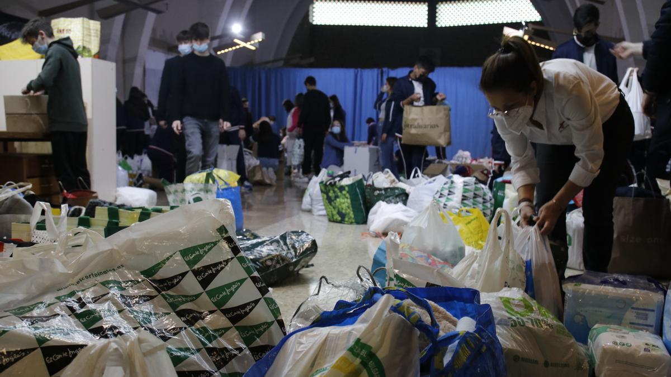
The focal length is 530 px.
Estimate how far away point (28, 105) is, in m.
4.105
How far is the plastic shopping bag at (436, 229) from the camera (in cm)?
236.7
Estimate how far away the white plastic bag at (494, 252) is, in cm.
177.2
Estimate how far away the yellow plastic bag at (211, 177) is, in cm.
372.3
